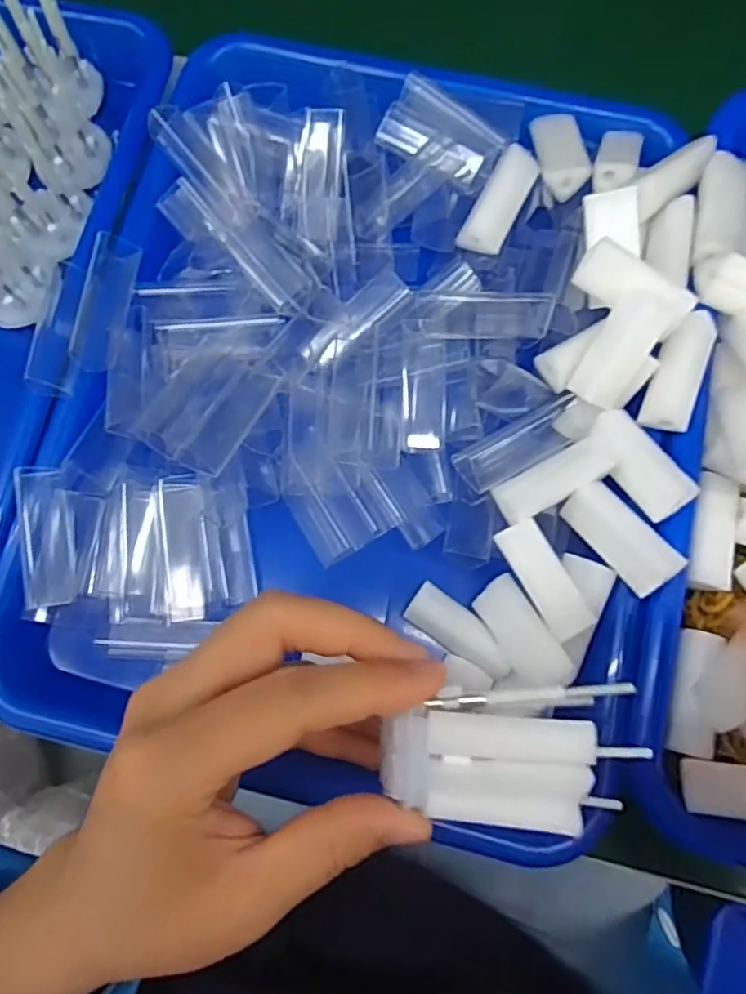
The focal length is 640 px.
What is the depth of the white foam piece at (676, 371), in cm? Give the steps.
Edge pixels: (698, 310), (659, 430)
Actual span ≈ 5.0 cm
Apparent span = √((698 - 659)² + (430 - 310)²) = 126 px
Distance from the camera = focal length × actual span / apparent span = 640 × 5.0 / 126 = 25.4 cm
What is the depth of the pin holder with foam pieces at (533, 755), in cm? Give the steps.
Edge pixels: (380, 767), (652, 753)
Actual span ≈ 7.6 cm
Apparent span = √((652 - 380)² + (767 - 753)²) = 272 px
Distance from the camera = focal length × actual span / apparent span = 640 × 7.6 / 272 = 17.9 cm
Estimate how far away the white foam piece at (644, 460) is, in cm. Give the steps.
Edge pixels: (595, 423), (680, 510)
Actual span ≈ 4.7 cm
Apparent span = √((680 - 595)² + (510 - 423)²) = 122 px
Distance from the camera = focal length × actual span / apparent span = 640 × 4.7 / 122 = 24.7 cm
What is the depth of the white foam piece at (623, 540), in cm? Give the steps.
Edge pixels: (575, 491), (667, 583)
Actual span ≈ 5.0 cm
Apparent span = √((667 - 575)² + (583 - 491)²) = 130 px
Distance from the camera = focal length × actual span / apparent span = 640 × 5.0 / 130 = 24.6 cm
